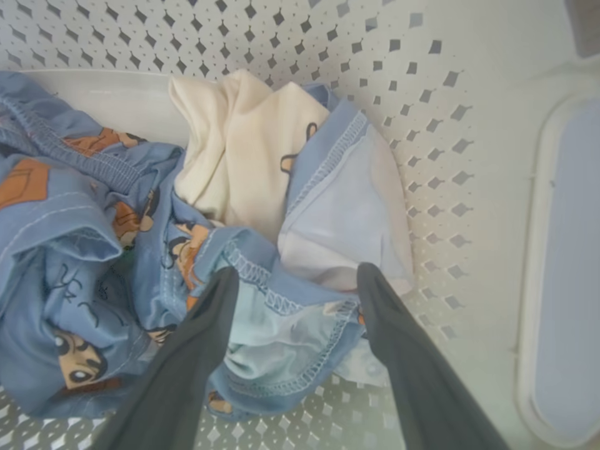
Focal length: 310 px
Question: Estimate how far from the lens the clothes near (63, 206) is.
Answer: 0.112 m

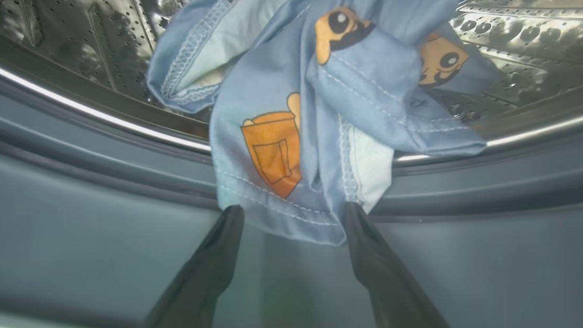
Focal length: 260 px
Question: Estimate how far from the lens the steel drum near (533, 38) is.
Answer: 0.190 m

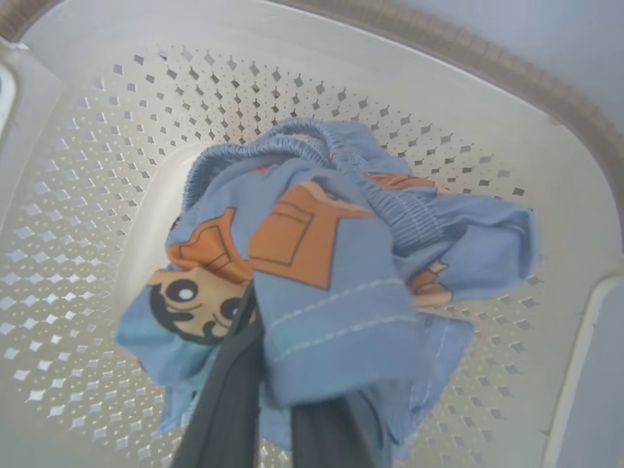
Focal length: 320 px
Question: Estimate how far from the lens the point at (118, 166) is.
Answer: 0.192 m

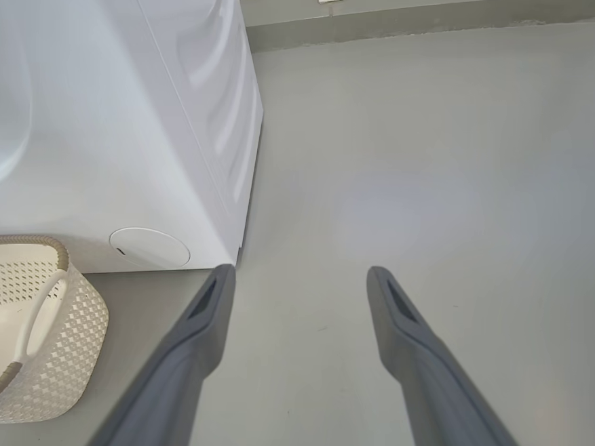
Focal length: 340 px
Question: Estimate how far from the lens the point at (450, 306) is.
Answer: 0.422 m

